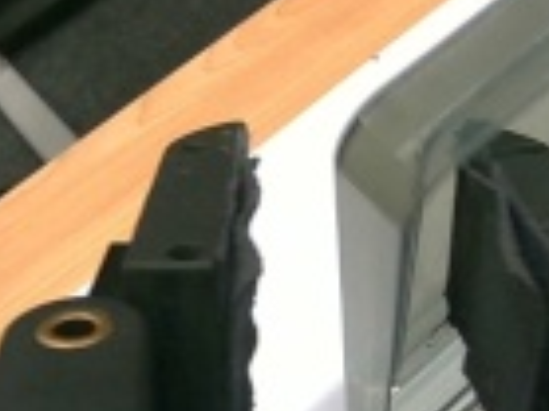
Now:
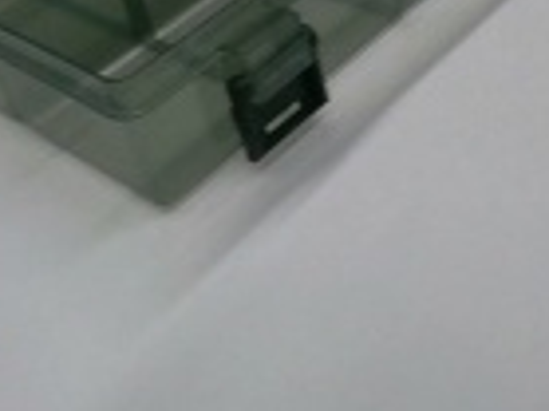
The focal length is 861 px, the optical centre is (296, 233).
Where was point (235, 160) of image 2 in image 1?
out of view
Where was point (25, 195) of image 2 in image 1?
out of view
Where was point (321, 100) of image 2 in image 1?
out of view
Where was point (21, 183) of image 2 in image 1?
out of view
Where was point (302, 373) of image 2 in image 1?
out of view
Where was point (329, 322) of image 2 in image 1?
out of view
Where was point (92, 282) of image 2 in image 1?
out of view
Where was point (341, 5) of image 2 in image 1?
out of view
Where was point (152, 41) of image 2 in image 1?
out of view
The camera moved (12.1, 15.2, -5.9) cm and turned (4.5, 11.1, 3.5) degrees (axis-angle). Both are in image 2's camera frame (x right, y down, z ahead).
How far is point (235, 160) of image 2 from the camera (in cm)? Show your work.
Match in image 1: out of view, so can't triangulate
Depth: about 22.6 cm
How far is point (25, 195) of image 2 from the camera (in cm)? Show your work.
Match in image 1: out of view, so can't triangulate
Depth: about 23.0 cm
